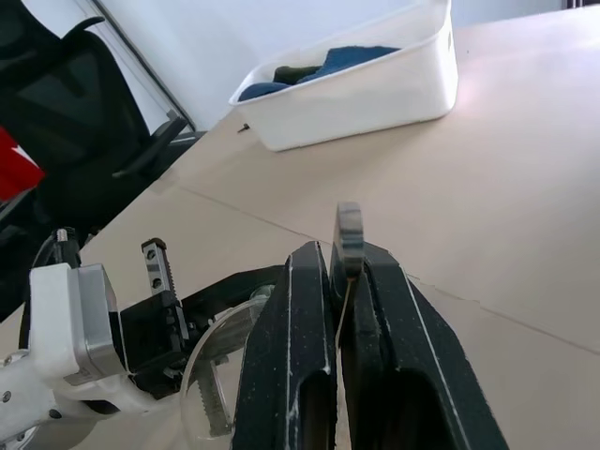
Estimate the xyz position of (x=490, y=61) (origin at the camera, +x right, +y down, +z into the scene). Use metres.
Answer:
(0.221, -0.185, 0.411)

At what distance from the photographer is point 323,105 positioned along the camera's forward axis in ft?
1.344

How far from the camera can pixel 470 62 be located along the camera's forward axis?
429 millimetres

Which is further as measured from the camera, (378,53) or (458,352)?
(378,53)

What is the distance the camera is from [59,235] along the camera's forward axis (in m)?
0.189

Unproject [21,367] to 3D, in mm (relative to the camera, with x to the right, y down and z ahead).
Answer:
(-146, 76, 194)

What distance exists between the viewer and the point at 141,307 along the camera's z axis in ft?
0.633

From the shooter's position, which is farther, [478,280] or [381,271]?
[478,280]

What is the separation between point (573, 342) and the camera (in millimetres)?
195

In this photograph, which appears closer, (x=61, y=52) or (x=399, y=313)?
(x=399, y=313)

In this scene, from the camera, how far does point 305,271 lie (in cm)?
7.5

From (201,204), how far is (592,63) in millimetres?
460

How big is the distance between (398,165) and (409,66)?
96 millimetres

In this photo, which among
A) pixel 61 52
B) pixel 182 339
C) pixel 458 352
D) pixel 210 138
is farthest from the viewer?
pixel 61 52

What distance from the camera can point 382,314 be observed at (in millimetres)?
64

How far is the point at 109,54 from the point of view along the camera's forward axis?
92.0 centimetres

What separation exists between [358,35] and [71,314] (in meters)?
0.439

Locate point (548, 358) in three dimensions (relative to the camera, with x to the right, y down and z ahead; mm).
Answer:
(136, 72, 195)

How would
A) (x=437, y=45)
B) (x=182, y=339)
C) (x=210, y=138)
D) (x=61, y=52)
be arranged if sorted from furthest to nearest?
(x=61, y=52), (x=210, y=138), (x=437, y=45), (x=182, y=339)

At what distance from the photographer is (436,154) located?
13.74 inches

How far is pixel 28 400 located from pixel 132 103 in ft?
3.076

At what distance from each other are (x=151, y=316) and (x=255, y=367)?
5.88 inches

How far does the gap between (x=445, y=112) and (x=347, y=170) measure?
0.385ft
